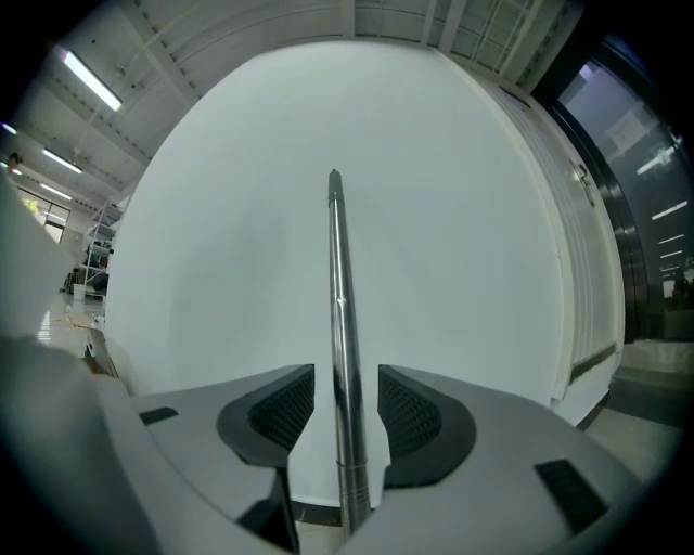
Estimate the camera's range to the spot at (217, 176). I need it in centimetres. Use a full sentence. The z-distance from the camera to the spot at (217, 176) is 34.1 cm.
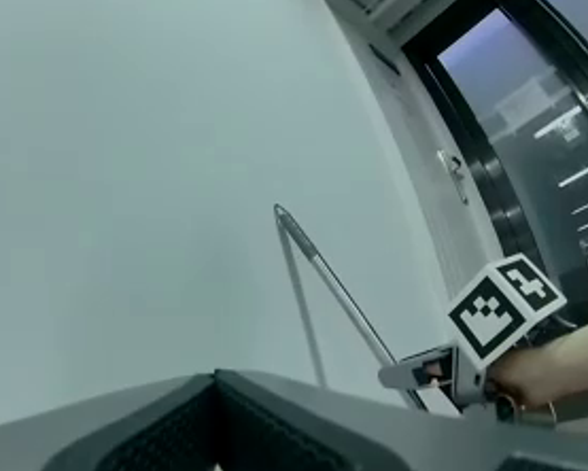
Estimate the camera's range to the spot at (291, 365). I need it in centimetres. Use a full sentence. The z-distance from the camera to the spot at (291, 365) is 46.3 cm.
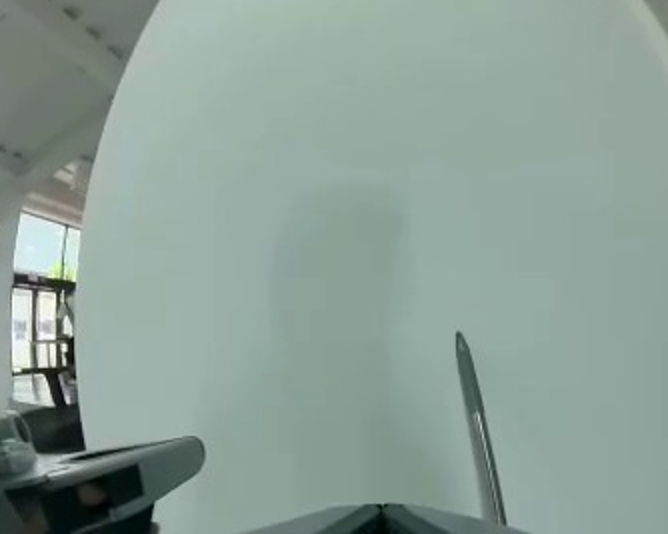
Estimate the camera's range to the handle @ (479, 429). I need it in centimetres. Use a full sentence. The z-distance from the camera to the handle @ (479, 429) is 36.0 cm.
